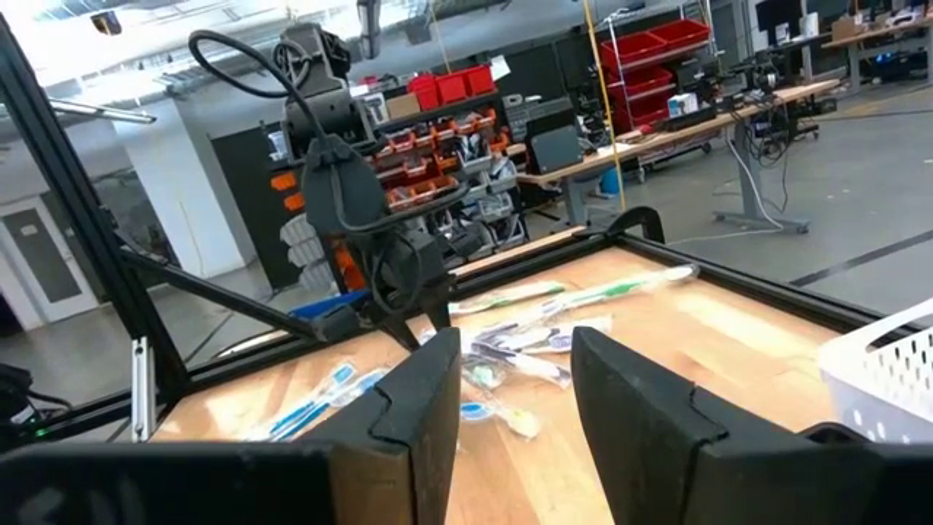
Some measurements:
Q: From the end effector's own viewpoint, up or down to point at the basket at pixel column 895, row 406?
[a] up
[b] down
A: b
Q: For alignment with the basket at pixel column 895, row 406, what lateral step should the arm take?
[a] left by 18.2 centimetres
[b] right by 18.2 centimetres
A: b
Q: How far forward must the end effector still travel before its fingertips draw even with the basket at pixel column 895, row 406?
[a] 4.5 centimetres
[b] 8.1 centimetres
A: b
